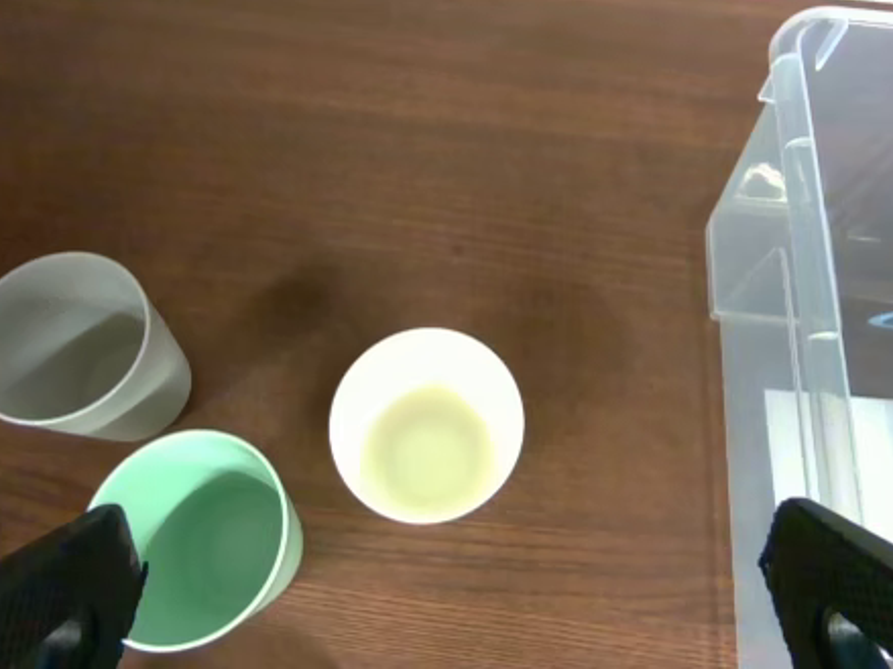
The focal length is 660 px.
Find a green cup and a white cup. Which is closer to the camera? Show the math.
Green cup: at (198, 493), depth ≈ 30.7 cm
White cup: at (76, 367), depth ≈ 34.0 cm
Compare the depths: 30.7 < 34.0
Answer: green cup
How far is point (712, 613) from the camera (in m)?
0.313
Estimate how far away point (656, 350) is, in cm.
36.6
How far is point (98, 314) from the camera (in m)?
0.329
